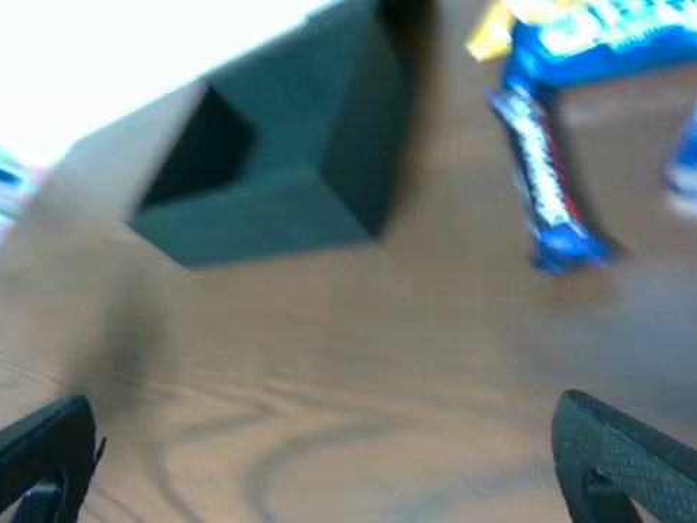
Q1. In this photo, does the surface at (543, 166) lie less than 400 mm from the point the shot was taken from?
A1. yes

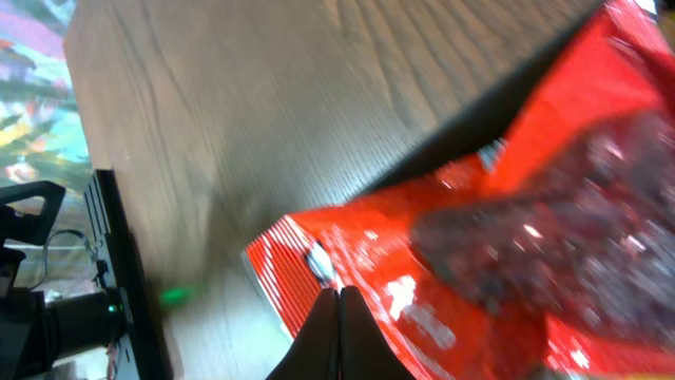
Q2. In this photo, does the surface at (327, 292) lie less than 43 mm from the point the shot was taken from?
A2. no

